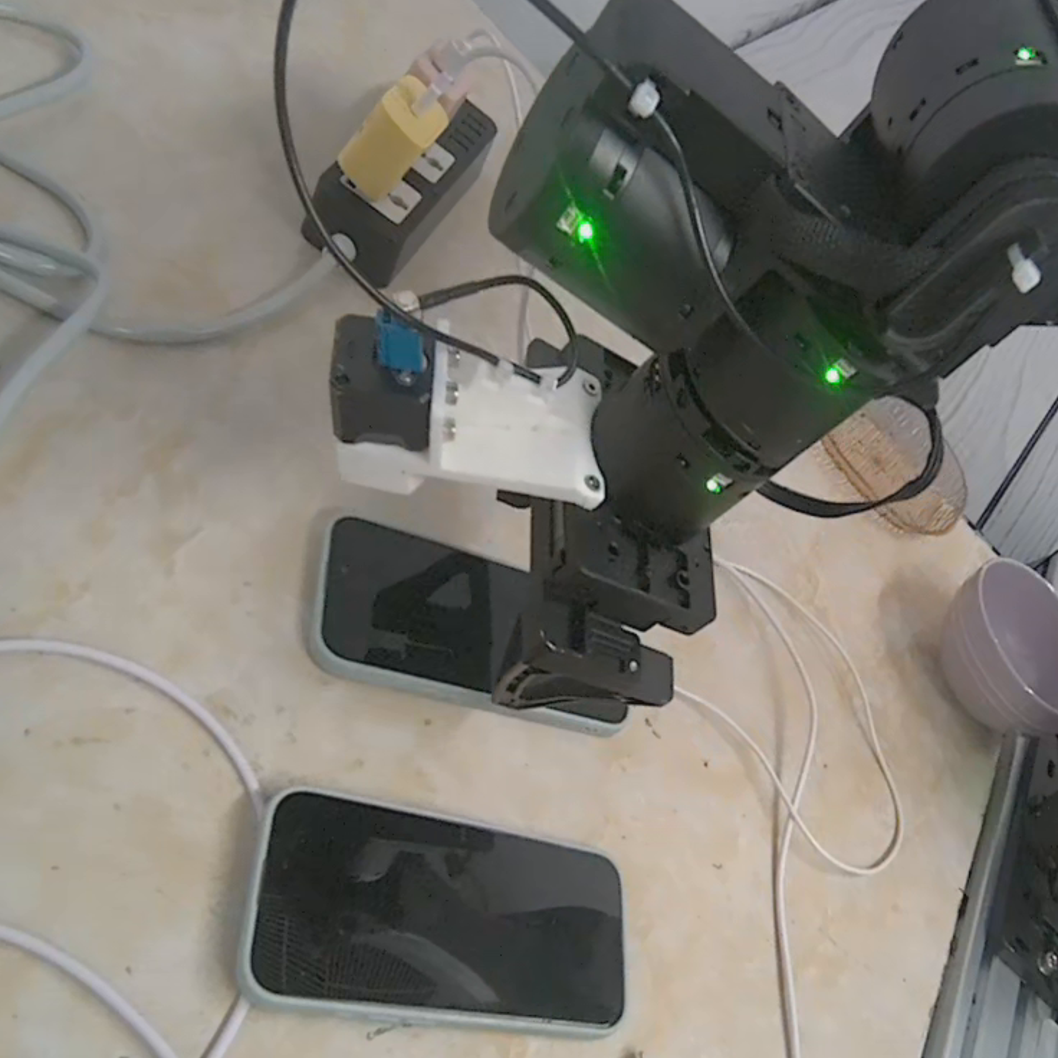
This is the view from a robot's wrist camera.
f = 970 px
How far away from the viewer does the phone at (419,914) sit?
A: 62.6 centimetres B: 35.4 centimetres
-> B
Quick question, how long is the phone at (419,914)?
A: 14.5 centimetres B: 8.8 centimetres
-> A
